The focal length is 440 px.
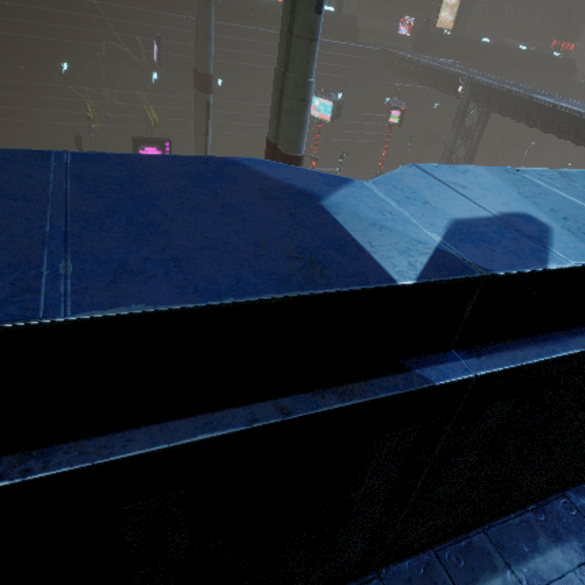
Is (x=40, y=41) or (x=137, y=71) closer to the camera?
(x=40, y=41)

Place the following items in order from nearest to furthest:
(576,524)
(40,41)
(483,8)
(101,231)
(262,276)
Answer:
(262,276) → (101,231) → (576,524) → (40,41) → (483,8)

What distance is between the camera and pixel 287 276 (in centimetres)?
135

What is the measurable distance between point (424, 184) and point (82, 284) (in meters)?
1.79

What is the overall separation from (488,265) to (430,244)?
0.76 feet

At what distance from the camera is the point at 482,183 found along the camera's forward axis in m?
2.50

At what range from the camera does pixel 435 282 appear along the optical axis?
1.46 meters

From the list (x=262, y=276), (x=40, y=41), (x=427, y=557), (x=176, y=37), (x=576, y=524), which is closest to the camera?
(x=262, y=276)

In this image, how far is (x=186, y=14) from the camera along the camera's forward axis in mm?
36448

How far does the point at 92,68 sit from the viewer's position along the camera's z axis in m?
36.1

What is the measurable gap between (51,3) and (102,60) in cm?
453

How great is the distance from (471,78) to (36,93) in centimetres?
3401

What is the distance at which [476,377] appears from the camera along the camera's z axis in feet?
5.36

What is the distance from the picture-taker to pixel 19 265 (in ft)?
3.95

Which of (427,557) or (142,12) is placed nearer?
(427,557)

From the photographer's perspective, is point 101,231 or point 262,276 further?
point 101,231

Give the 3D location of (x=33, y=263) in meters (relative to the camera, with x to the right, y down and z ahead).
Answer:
(-0.69, -0.08, 1.22)

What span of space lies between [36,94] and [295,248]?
140 feet

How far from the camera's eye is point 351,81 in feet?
144

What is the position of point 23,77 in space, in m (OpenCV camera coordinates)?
(-20.40, -16.45, 35.15)

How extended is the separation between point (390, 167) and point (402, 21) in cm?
1806

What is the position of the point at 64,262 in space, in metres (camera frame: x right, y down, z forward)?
(-0.62, -0.08, 1.24)

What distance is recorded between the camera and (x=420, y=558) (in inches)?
104
